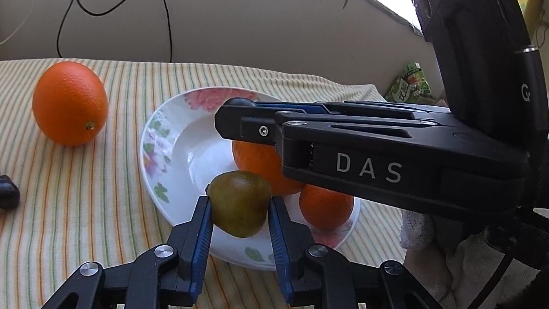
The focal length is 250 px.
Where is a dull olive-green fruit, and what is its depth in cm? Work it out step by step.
Position in the image: (240, 196)
Endpoints: (228, 233), (244, 170)
Size in the image = √((244 - 228)² + (233 - 170)²) = 65 px
True size ≈ 2.9 cm
Depth = focal length · true size / size in the image = 250 · 2.9 / 65 = 11.2 cm
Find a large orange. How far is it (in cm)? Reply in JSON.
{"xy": [70, 98], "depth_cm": 14.4}
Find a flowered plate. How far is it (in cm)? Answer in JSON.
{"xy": [183, 152], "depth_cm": 19.0}
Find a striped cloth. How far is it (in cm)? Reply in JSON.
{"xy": [86, 207], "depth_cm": 14.4}
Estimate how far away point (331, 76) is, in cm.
67.1
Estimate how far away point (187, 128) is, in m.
0.204
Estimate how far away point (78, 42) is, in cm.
39.2
